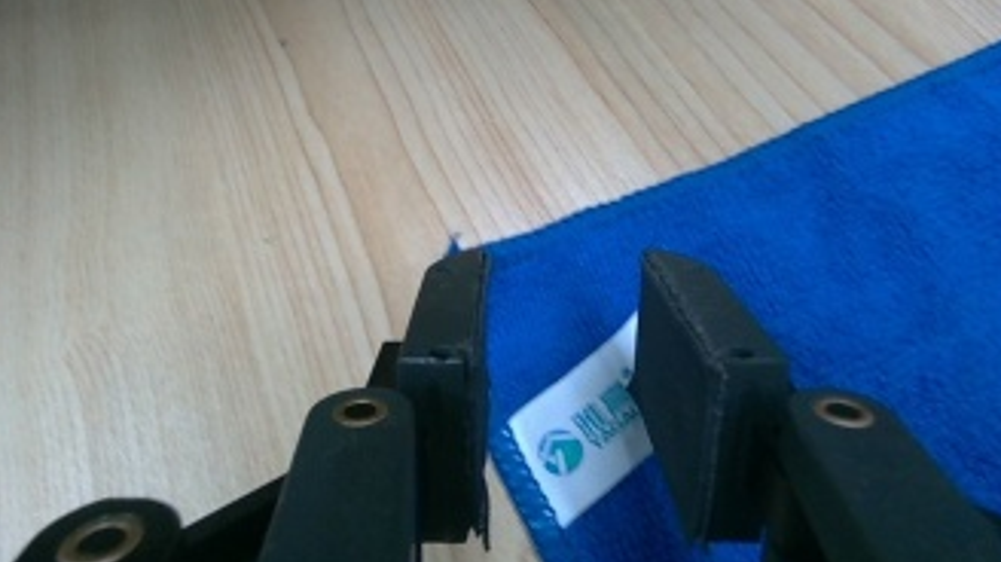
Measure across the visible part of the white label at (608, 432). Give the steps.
Real size ~ 2.1 cm
Opposite edges: (562, 376), (636, 465)
Size in pixels = sqrt((636 - 562)**2 + (465 - 376)**2) = 116 px
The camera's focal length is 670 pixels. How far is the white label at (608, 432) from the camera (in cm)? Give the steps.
Distance from the camera = focal length * real size / size in pixels = 670 * 2.1 / 116 = 12.1 cm
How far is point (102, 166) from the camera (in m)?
0.17
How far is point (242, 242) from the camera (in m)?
0.15
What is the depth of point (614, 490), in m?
0.12
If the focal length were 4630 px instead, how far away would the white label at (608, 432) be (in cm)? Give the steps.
Distance from the camera = focal length * real size / size in pixels = 4630 * 2.1 / 116 = 83.8 cm
